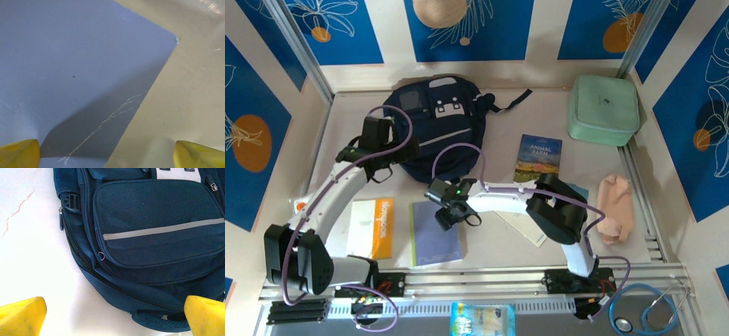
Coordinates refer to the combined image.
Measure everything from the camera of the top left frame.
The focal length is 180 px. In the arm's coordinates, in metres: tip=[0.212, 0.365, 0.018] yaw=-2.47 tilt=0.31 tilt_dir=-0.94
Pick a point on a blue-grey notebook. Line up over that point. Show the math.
Blue-grey notebook: pixel (28, 43)
Where the gripper would land: (107, 145)
Gap right in the image ≈ -0.039 m
Gap up in the image ≈ 0.054 m
Image right, in the arm's axes = (cos(yaw), sin(yaw)) = (cos(-2.47), sin(-2.47)) = (-0.783, -0.622)
Image up, in the arm's axes = (-sin(yaw), cos(yaw)) = (0.622, -0.783)
Move = gap right * image right + gap up * image up = -0.039 * (-0.783, -0.622) + 0.054 * (0.622, -0.783) = (0.064, -0.018) m
New position = tip + move = (0.212, 0.365) + (0.064, -0.018) = (0.276, 0.347) m
Distance to move = sqrt(0.064^2 + (-0.018)^2) = 0.066 m
Lined up to begin with (within 0.02 m)? 0.066 >= 0.02, so no
